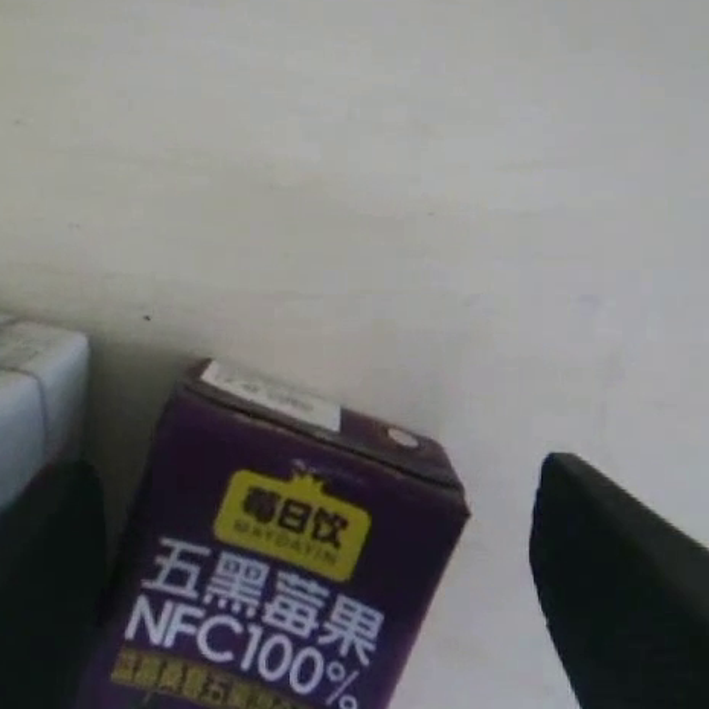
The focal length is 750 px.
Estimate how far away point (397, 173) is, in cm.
13.7
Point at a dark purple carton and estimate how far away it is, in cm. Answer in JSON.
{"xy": [295, 529], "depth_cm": 11.6}
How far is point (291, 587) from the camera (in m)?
0.117
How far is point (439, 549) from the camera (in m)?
0.115
